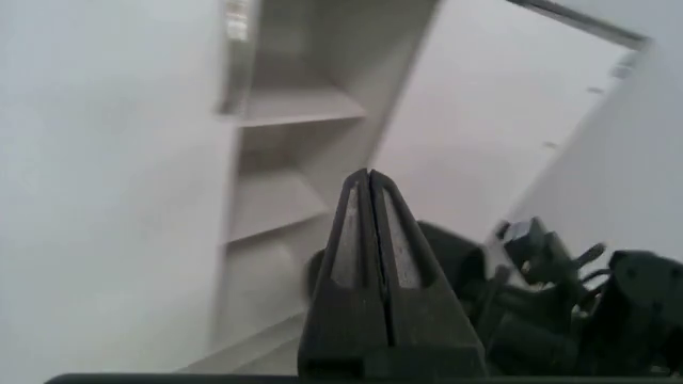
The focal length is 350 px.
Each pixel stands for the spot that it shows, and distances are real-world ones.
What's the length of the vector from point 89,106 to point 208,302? 269 mm.
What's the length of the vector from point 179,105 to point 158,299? 216 mm.
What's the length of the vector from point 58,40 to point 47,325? 240 mm.
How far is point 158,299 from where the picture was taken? 370 mm.
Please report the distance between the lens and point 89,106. 236 mm.
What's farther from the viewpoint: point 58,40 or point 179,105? Point 179,105.
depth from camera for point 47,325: 297 mm.
